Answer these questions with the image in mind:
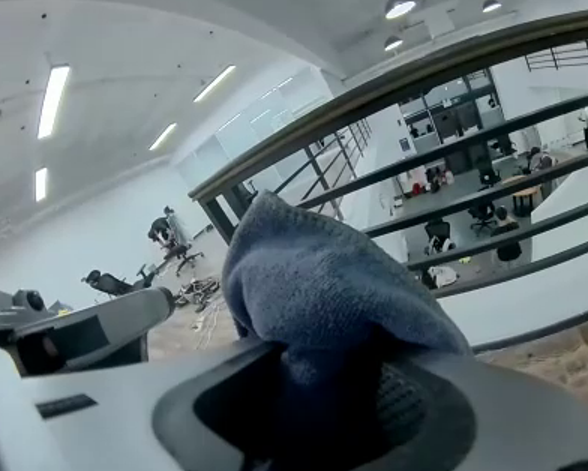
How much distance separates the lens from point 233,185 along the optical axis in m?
0.83

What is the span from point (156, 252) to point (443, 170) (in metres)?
10.74

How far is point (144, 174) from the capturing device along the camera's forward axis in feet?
22.11

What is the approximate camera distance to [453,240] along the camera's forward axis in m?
5.08

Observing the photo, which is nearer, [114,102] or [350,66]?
[114,102]

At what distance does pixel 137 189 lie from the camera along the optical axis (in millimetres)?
6484

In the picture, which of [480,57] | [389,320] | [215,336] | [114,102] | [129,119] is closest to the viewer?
[389,320]

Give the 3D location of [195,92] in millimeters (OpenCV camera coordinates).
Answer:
(-2846, -4011, 5518)

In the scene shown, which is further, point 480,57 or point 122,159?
point 122,159

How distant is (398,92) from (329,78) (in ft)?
18.74

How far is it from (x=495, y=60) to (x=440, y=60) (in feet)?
0.54

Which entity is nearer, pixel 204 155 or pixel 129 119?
pixel 129 119

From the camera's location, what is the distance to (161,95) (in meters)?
4.84

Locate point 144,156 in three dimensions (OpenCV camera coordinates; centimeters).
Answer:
(-501.1, -255.7, 663.4)

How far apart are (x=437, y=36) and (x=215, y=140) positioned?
7144mm

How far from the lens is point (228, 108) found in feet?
18.86

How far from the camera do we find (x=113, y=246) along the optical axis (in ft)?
18.61

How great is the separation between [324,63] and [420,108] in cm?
509.1

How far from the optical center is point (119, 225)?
5905 millimetres

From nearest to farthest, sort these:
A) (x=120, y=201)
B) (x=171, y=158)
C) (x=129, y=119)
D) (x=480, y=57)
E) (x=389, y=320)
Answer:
(x=389, y=320), (x=480, y=57), (x=129, y=119), (x=120, y=201), (x=171, y=158)

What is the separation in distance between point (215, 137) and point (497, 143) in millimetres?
10067

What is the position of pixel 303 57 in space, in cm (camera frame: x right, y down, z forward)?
(12.3, -300.4, 321.3)

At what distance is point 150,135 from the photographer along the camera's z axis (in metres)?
6.50
